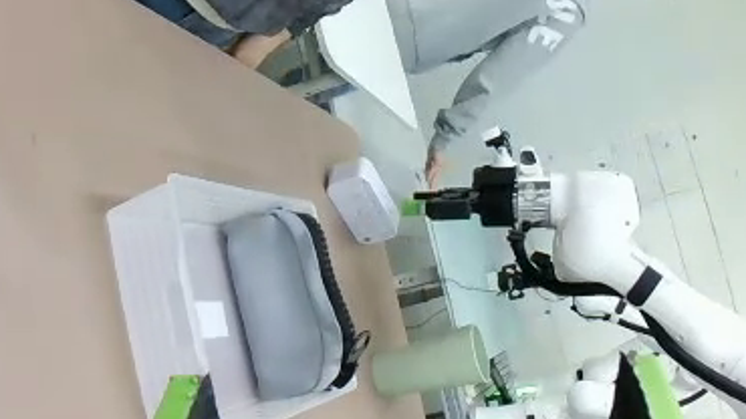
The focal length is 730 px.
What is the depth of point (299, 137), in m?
1.065
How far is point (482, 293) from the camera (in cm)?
230.5
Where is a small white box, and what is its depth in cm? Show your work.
Location: (357, 194)
Edges: (341, 214), (385, 190)
Span in pixels = sqrt((385 - 341)**2 + (214 - 190)**2) = 50 px
Real span ~ 7.9 cm
Distance from the camera = focal length * real span / span in pixels = 730 * 7.9 / 50 = 115.3 cm
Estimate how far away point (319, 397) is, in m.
0.707
